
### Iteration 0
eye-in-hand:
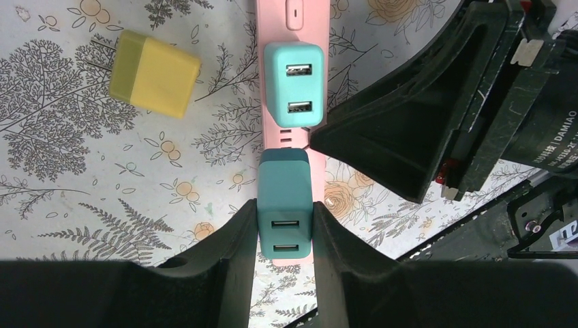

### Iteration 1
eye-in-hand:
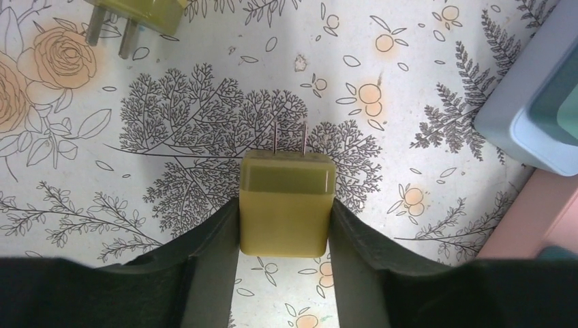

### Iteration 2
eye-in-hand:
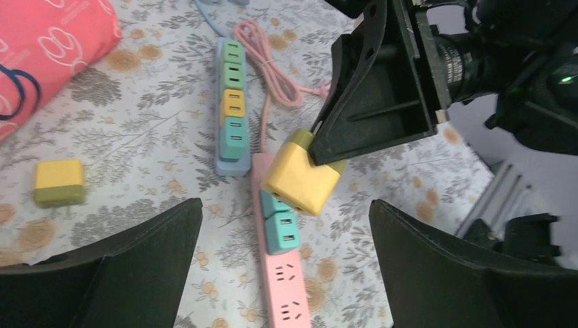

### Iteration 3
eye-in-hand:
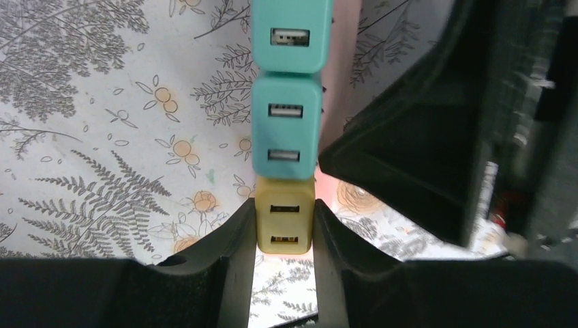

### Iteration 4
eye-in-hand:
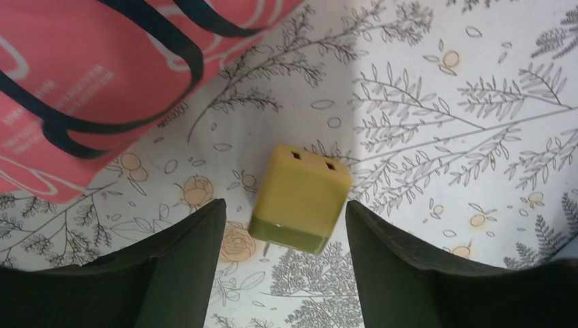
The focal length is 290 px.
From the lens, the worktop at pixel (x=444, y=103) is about 5.8 in away.
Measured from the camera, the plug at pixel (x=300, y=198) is 5.4 in away.
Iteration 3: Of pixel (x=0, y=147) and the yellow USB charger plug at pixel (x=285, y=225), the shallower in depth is the yellow USB charger plug at pixel (x=285, y=225).
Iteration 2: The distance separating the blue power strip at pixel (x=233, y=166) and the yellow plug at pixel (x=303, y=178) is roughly 8.4 in.
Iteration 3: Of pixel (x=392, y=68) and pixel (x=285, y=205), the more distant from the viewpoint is pixel (x=392, y=68).
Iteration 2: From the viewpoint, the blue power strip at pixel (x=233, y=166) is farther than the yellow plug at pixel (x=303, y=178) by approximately 7.7 in.
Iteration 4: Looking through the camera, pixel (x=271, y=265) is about 7.2 in away.
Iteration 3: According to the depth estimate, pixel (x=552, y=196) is 3.2 in from the camera.
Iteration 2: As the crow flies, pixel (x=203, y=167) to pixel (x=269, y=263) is 6.0 in.
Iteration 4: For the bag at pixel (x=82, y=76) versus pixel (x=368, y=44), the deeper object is pixel (x=368, y=44).
